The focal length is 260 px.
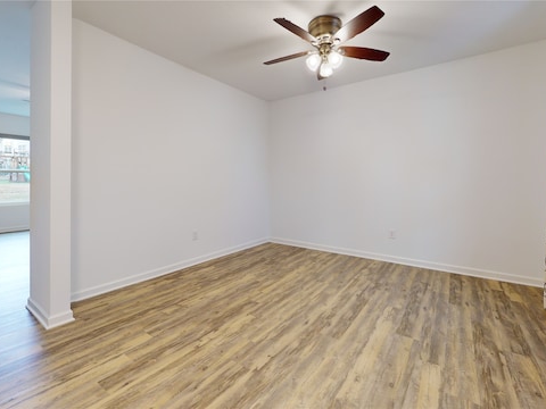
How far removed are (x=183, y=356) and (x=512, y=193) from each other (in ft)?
12.3

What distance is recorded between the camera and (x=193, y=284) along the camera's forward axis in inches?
118

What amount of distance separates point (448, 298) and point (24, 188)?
8658 mm

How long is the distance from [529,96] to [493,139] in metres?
0.53

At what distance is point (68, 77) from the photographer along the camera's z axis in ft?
7.06

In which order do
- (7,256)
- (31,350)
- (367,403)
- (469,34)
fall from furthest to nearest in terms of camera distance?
(7,256)
(469,34)
(31,350)
(367,403)

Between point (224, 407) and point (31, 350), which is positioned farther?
point (31, 350)

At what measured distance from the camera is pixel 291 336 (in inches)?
78.4

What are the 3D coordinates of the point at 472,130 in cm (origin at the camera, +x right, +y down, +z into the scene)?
(247, -92, 313)

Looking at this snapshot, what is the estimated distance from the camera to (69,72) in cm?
216

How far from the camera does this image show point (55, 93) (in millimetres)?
2095

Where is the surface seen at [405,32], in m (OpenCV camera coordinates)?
(1.35, -1.75, 2.60)

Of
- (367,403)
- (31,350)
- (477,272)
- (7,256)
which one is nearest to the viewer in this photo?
(367,403)

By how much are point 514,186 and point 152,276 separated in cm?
438

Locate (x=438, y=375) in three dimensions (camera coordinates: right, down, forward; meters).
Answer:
(1.01, 1.04, 1.55)

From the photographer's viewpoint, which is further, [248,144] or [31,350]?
[248,144]

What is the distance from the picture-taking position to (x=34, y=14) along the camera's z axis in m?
2.30

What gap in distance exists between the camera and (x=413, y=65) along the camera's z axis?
3339 mm

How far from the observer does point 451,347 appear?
1.82 meters

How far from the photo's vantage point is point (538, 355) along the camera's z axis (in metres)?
1.70

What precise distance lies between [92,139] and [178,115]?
3.53 feet

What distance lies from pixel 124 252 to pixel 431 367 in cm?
302

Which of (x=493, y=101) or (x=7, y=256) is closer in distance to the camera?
(x=493, y=101)
